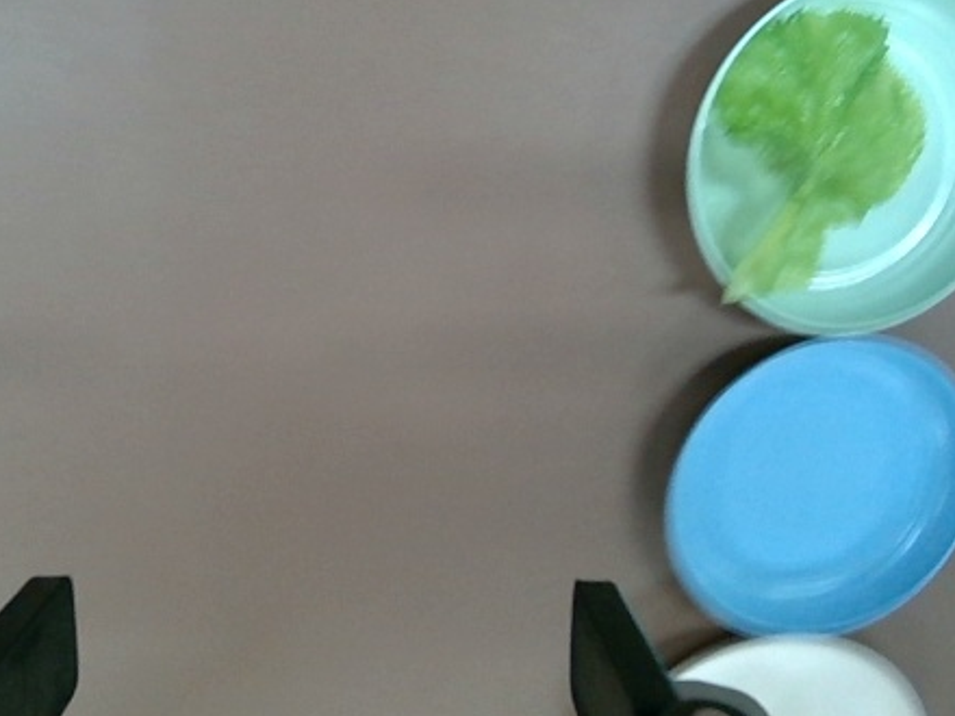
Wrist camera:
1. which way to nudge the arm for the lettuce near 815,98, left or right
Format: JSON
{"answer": "right"}
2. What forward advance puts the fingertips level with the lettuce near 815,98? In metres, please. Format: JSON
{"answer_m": 0.300}
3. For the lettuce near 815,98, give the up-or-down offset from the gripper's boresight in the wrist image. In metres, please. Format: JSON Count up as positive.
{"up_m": 0.150}
